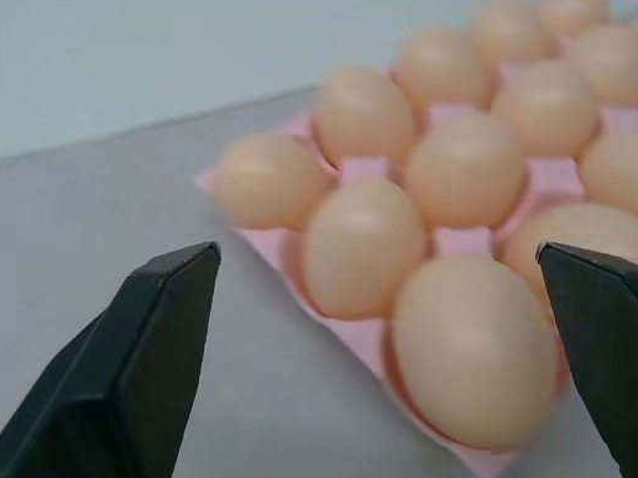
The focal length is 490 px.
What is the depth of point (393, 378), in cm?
13.1
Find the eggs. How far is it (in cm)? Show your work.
Location: (474, 348)
Edge pixels: (430, 261), (521, 443)
Size in pixels = √((521 - 430)² + (443 - 261)²) = 203 px
Physical size ≈ 5.1 cm
Depth = focal length · physical size / size in pixels = 490 · 5.1 / 203 = 12.3 cm
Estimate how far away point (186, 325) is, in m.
0.081
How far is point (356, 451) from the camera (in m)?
0.142
